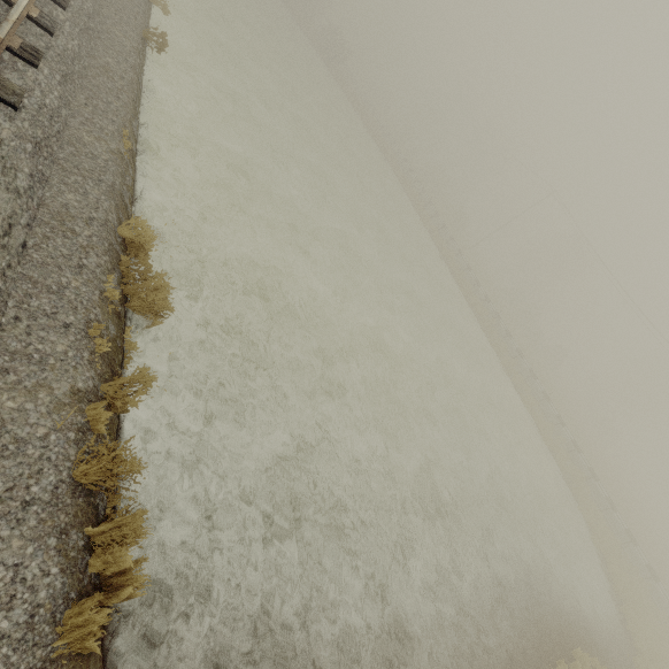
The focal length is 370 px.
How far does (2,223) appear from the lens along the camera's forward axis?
4356 mm

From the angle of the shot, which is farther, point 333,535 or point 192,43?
point 192,43

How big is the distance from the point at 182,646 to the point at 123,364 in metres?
3.56

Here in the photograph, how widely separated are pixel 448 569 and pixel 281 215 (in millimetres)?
11915

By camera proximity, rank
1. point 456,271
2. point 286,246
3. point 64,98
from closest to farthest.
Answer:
point 64,98, point 286,246, point 456,271

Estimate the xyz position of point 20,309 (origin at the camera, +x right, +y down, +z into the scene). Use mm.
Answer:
(-3451, -268, 4096)

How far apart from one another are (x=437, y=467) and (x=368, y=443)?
3308mm

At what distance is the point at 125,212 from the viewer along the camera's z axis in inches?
261

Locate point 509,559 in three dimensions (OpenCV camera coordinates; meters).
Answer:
(5.45, 6.98, 11.21)

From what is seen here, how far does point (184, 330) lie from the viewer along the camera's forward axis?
6.89m

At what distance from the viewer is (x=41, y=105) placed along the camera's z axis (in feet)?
19.1

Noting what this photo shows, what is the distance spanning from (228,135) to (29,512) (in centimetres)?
1384

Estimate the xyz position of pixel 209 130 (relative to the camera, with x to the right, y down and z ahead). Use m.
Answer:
(-4.26, -6.98, 12.81)

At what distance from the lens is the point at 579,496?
22.0 m

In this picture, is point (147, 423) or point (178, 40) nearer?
point (147, 423)

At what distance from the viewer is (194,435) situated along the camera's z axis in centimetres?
579

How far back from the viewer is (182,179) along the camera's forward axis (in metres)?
9.84

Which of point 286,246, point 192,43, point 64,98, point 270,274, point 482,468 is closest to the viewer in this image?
point 64,98

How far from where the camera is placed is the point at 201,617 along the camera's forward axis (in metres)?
4.41

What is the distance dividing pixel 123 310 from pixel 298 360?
4.22 m

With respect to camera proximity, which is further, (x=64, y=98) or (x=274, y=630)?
(x=64, y=98)

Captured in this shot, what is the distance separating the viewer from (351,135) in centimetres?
3387
